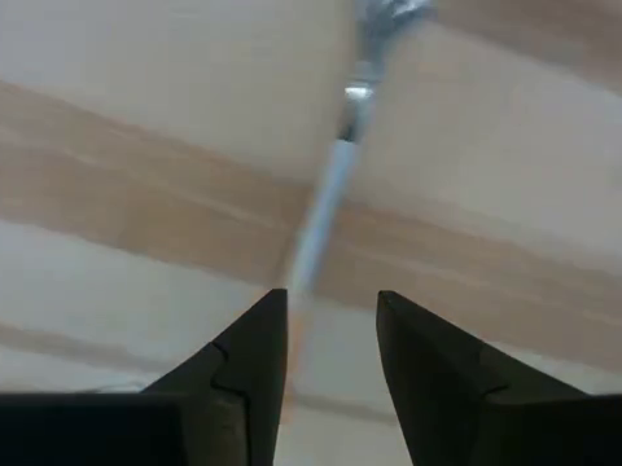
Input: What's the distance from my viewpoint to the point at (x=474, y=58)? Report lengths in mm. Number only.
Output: 146
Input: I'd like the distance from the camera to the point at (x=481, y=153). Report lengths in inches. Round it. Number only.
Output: 6
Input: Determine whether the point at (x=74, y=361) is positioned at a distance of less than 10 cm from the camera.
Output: nope
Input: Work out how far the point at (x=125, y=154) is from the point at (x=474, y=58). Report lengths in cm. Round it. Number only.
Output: 13
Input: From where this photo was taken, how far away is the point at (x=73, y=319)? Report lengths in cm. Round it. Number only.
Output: 19
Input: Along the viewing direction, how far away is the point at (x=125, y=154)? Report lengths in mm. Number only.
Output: 163
